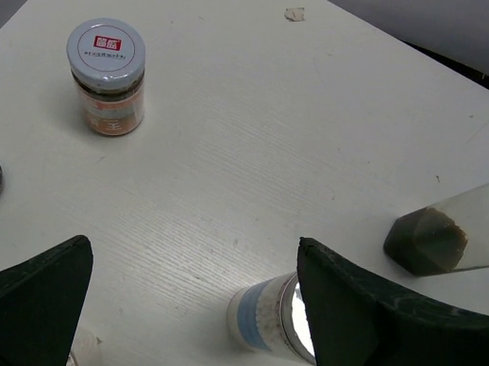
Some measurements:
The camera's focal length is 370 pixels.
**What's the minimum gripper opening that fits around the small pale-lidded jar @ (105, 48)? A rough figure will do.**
6 cm

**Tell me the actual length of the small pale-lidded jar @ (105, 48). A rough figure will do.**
10 cm

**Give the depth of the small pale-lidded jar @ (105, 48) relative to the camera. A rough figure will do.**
29 cm

